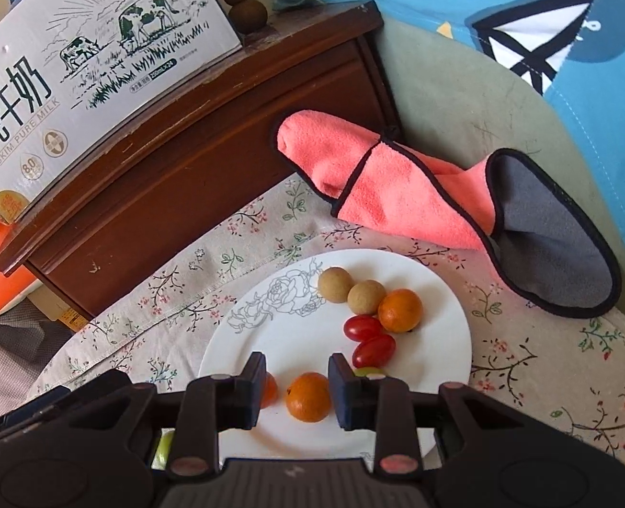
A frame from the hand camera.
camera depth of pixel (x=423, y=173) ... 292 mm
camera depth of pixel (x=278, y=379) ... 250 mm
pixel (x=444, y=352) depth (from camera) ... 210 mm
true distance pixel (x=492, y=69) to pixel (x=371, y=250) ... 175 mm
